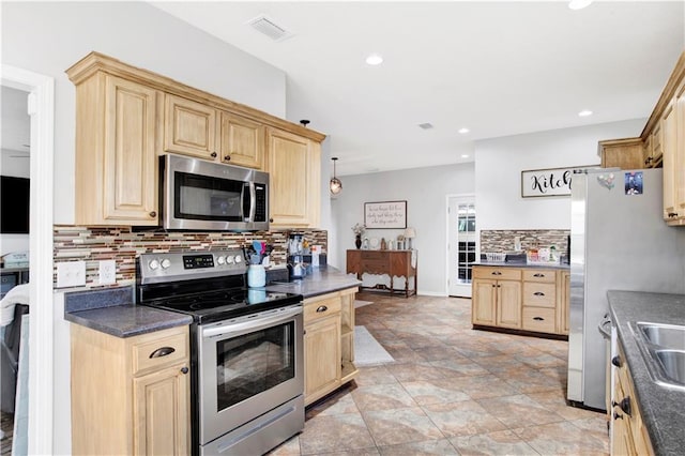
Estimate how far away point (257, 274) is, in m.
2.80
